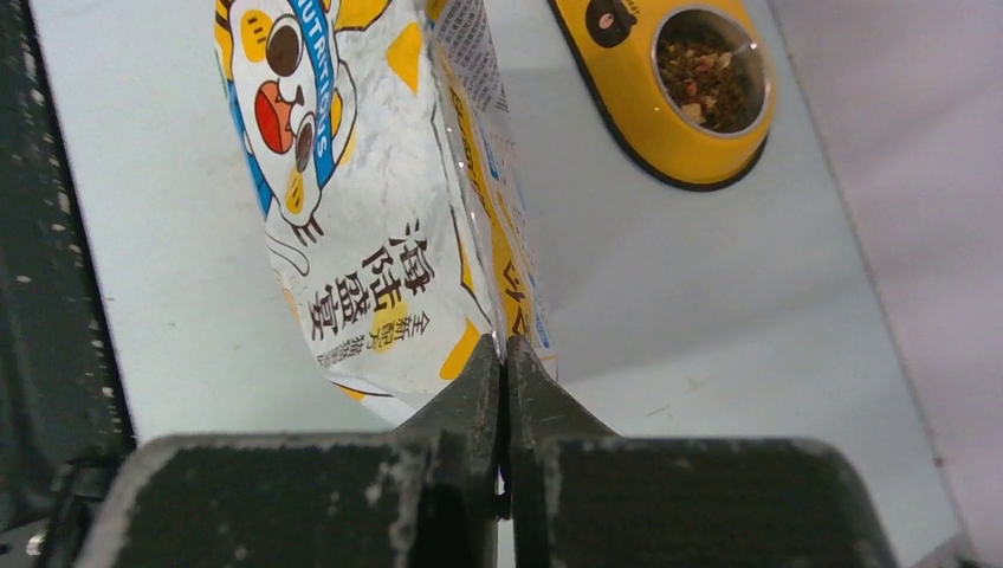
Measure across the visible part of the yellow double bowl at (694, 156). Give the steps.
True size ≈ 18.8 cm
Edge pixels: (593, 95), (775, 95)
Size in the image = 775 − 593 = 182 px
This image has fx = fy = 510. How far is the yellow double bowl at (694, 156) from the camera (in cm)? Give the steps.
Depth = focal length × true size ÷ size in the image = 510 × 18.8 ÷ 182 = 52.7 cm
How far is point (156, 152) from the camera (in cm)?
36.9
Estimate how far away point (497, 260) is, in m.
0.172
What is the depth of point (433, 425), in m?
0.083
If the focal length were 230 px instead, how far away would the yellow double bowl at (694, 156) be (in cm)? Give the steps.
Depth = focal length × true size ÷ size in the image = 230 × 18.8 ÷ 182 = 23.8 cm
